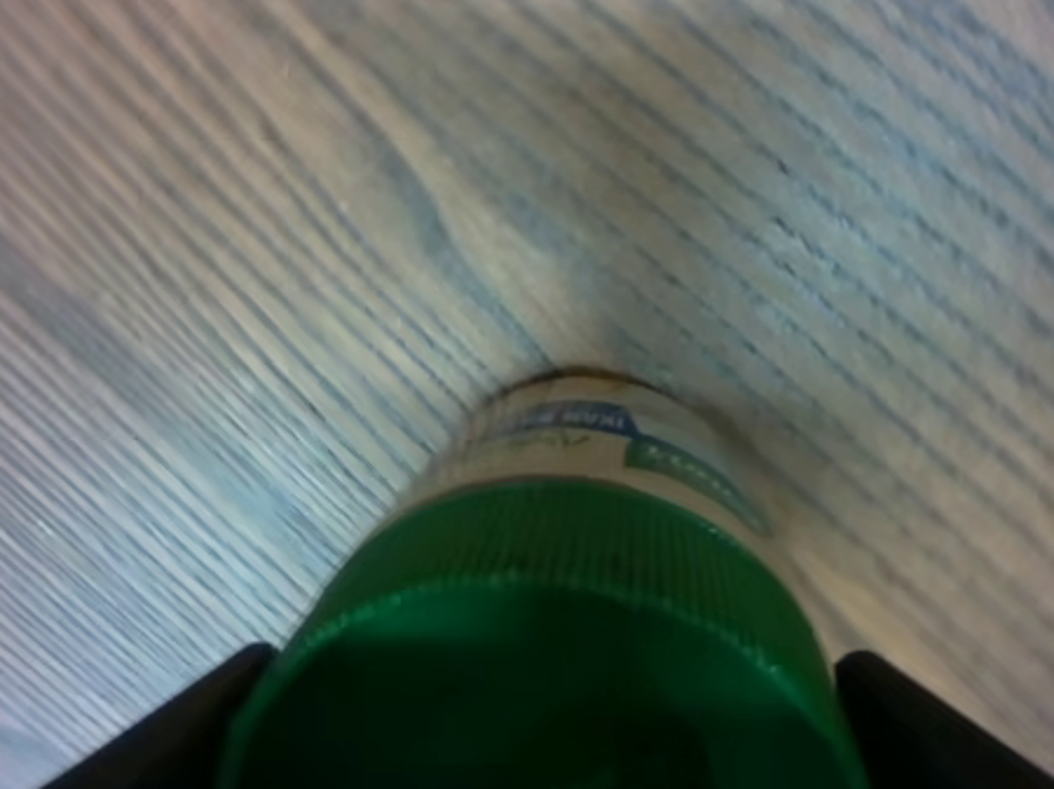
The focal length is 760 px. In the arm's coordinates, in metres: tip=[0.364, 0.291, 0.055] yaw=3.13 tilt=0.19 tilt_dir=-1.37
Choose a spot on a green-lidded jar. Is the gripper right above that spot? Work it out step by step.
Green-lidded jar: at (549, 673)
Going straight down, the gripper lands at: (594, 510)
Gap right in the image ≈ -0.002 m
Gap up in the image ≈ 0.018 m (measured in the arm's xy plane; from this camera angle, the point appears below the landing spot)
Image right, in the arm's axes = (cos(yaw), sin(yaw)) = (cos(3.13), sin(3.13)) = (-1.000, 0.012)
Image up, in the arm's axes = (-sin(yaw), cos(yaw)) = (-0.012, -1.000)
Move = gap right × image right + gap up × image up = -0.002 × (-1.000, 0.012) + 0.018 × (-0.012, -1.000) = (0.002, -0.018) m
New position = tip + move = (0.364, 0.291) + (0.002, -0.018) = (0.366, 0.273) m
Length of the move = √(0.002² + (-0.018)²) = 0.018 m
Lined up (within 0.02 m)? 0.018 < 0.02, so yes
